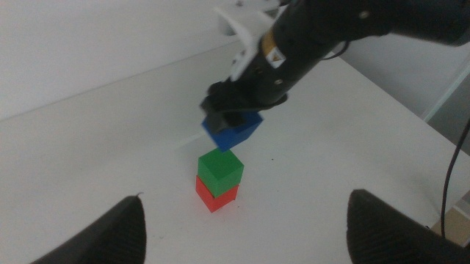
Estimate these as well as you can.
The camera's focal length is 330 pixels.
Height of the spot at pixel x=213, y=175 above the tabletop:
10.3 centimetres
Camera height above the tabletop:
50.9 centimetres
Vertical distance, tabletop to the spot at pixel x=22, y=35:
16.4 centimetres
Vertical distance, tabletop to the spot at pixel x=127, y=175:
0.0 centimetres
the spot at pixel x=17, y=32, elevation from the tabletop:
17.3 centimetres
